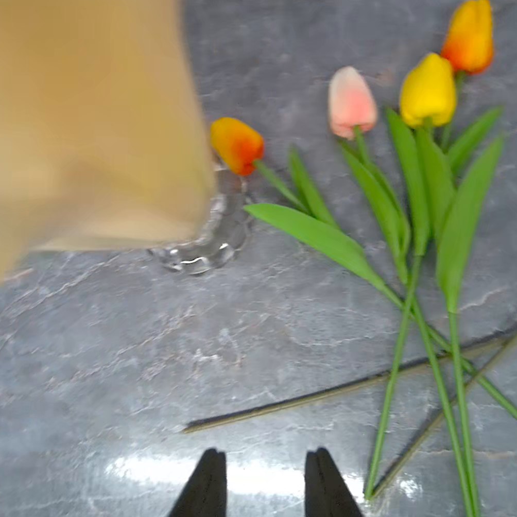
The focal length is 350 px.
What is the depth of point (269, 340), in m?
0.265
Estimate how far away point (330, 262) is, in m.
0.264
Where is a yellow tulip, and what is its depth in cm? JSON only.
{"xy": [428, 90], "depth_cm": 23.6}
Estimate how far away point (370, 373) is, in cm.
25.3
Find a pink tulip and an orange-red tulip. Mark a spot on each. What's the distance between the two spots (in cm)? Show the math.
Pink tulip: pixel (353, 100), depth ≈ 24.7 cm
Orange-red tulip: pixel (237, 147), depth ≈ 25.3 cm
Gap in the image plane ≈ 8.8 cm
Depth gap = 25.3 − 24.7 = 0.6 cm
Total distance = √(gap in the image plane² + depth gap²) = √(8.8² + 0.6²) = 8.8 cm
